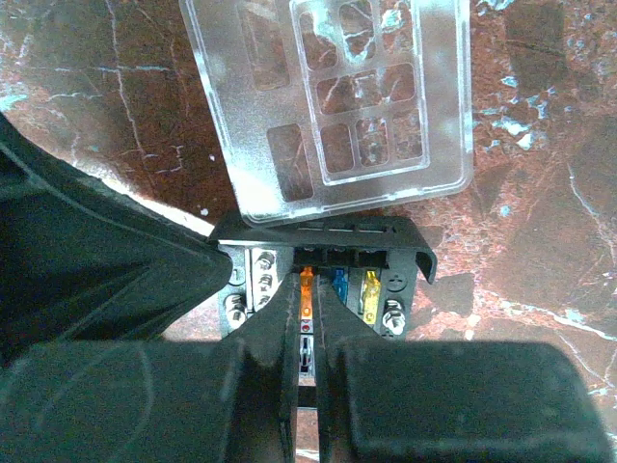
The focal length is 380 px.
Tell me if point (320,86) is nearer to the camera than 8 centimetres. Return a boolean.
False

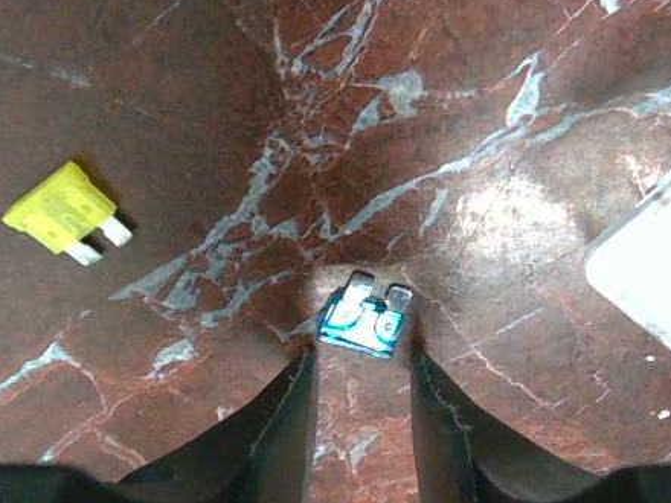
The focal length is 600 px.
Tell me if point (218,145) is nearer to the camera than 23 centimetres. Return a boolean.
True

